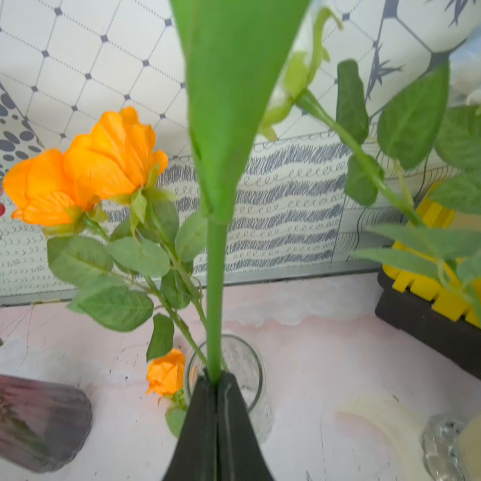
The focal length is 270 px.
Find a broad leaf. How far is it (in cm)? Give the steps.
Location: (410, 121)
Edges: (389, 102), (440, 122)
Size in the image = √((440 − 389)² + (122 − 102)²) = 55 px
Physical size ≈ 2.6 cm
Depth = focal length × physical size / size in the image = 270 × 2.6 / 55 = 12.8 cm
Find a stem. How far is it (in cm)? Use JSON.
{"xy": [217, 229], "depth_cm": 6.6}
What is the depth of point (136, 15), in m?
0.263
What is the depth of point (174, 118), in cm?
33.5
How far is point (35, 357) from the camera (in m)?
0.517
